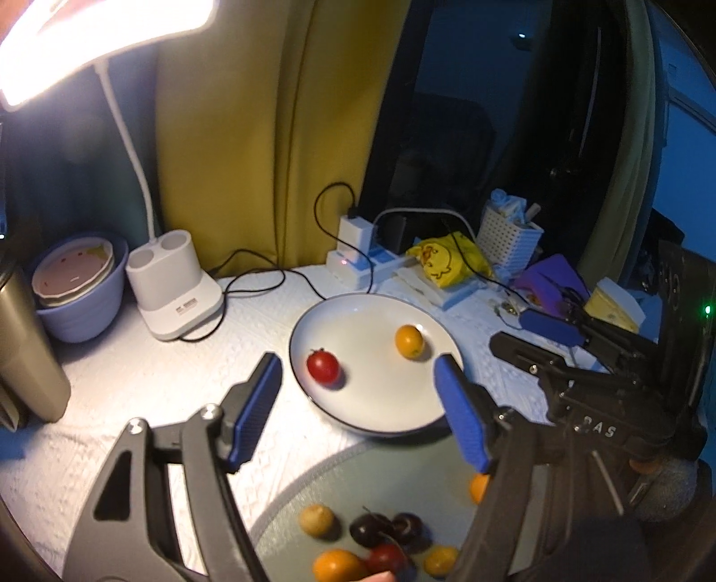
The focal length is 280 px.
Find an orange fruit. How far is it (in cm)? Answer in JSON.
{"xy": [408, 340], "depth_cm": 27.9}
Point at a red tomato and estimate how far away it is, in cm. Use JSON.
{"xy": [321, 364], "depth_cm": 23.8}
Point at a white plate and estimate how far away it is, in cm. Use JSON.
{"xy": [386, 396], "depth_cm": 24.8}
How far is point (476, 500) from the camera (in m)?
0.157
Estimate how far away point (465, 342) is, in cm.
33.4
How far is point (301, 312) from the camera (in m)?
0.332
